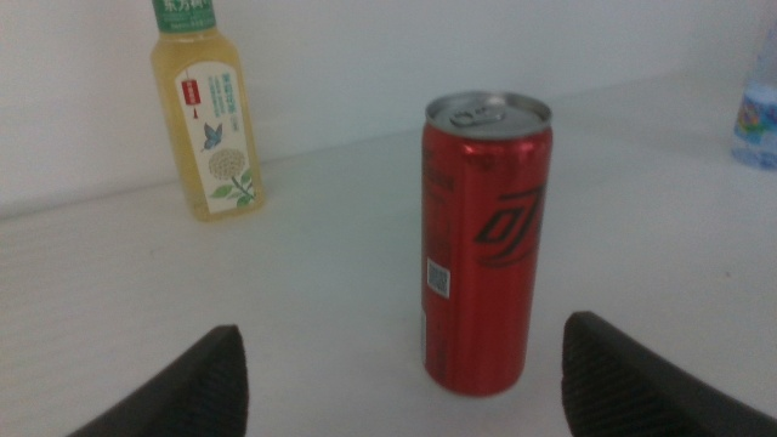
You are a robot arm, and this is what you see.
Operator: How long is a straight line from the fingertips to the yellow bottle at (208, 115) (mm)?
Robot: 340 mm away.
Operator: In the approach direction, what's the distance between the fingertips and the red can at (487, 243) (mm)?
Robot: 115 mm in the pointing direction.
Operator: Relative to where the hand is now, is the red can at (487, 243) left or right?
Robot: Right.
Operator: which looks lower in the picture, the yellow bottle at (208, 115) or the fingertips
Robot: In the picture, the fingertips appear lower than the yellow bottle at (208, 115).
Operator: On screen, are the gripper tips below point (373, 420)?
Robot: No.
